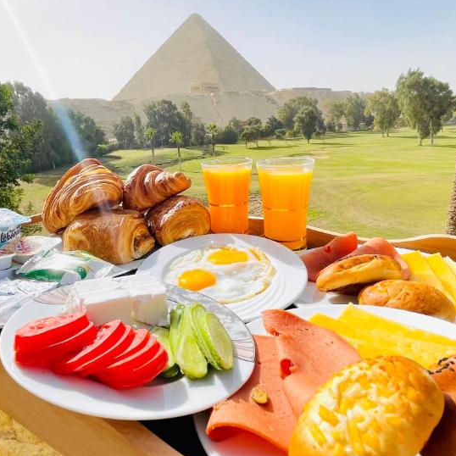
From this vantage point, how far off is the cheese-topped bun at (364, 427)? 25.3 cm
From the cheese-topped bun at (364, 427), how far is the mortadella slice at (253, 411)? 7.0 cm
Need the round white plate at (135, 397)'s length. 16.4 cm
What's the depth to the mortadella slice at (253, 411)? 30.0 cm
